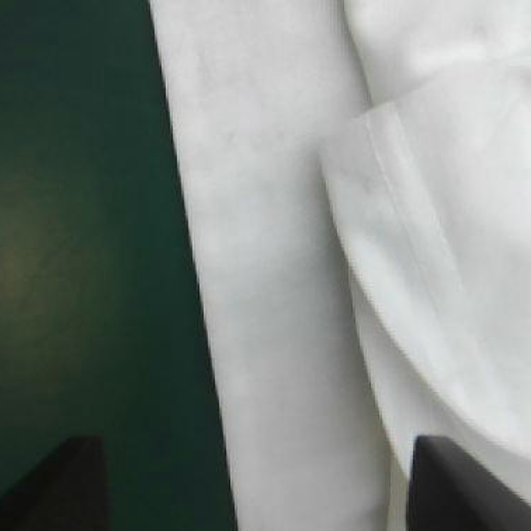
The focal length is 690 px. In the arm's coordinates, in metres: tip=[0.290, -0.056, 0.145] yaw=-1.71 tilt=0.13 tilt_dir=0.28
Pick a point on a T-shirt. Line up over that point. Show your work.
T-shirt: at (486, 252)
Where the gripper would land: (272, 363)
Offset right in the picture ~ 0.048 m
Offset up in the picture ~ 0.032 m
Picture right, in the arm's axes = (cos(yaw), sin(yaw)) = (cos(-1.71), sin(-1.71)) = (-0.139, -0.990)
Picture up, in the arm's axes = (-sin(yaw), cos(yaw)) = (0.990, -0.139)
Move = offset right * picture right + offset up * picture up = 0.048 * (-0.139, -0.990) + 0.032 * (0.990, -0.139) = (0.025, -0.052) m
Goal = tip + move = (0.290, -0.056) + (0.025, -0.052) = (0.315, -0.108) m
Length of the move = sqrt(0.025**2 + (-0.052)**2) = 0.058 m
Lined up already (within 0.02 m)? 0.058 >= 0.02, so no
